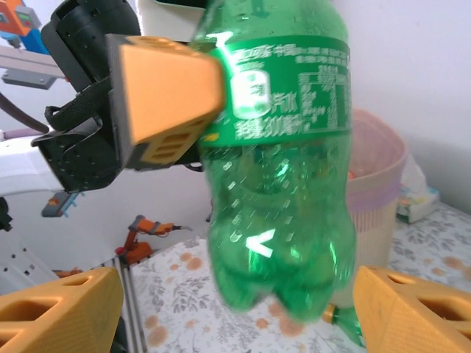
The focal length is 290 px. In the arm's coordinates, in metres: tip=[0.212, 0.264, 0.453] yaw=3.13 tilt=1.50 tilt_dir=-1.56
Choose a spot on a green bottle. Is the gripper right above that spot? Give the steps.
Green bottle: at (275, 151)
Spot straight below the gripper: below the image
Offset right in the image ≈ 0.020 m
Offset up in the image ≈ 0.020 m
Image right, in the arm's axes = (cos(yaw), sin(yaw)) = (cos(3.13), sin(3.13)) = (-1.000, 0.012)
Image up, in the arm's axes = (-sin(yaw), cos(yaw)) = (-0.012, -1.000)
Move = offset right × image right + offset up × image up = 0.020 × (-1.000, 0.012) + 0.020 × (-0.012, -1.000) = (-0.020, -0.020) m
New position = tip + move = (0.212, 0.264) + (-0.020, -0.020) = (0.192, 0.244) m
Length of the move = √((-0.020)² + (-0.020)²) = 0.028 m
Lined up (within 0.02 m)? 0.028 ≥ 0.02, so no
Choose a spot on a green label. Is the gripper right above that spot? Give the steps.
Green label: at (288, 82)
Spot straight below the gripper: below the image
Offset right in the image ≈ 0.028 m
Offset up in the image ≈ 0.026 m
Image right, in the arm's axes = (cos(yaw), sin(yaw)) = (cos(3.13), sin(3.13)) = (-1.000, 0.012)
Image up, in the arm's axes = (-sin(yaw), cos(yaw)) = (-0.012, -1.000)
Move = offset right × image right + offset up × image up = 0.028 × (-1.000, 0.012) + 0.026 × (-0.012, -1.000) = (-0.028, -0.026) m
New position = tip + move = (0.212, 0.264) + (-0.028, -0.026) = (0.184, 0.238) m
Length of the move = √((-0.028)² + (-0.026)²) = 0.038 m
Lined up (within 0.02 m)? 0.038 ≥ 0.02, so no
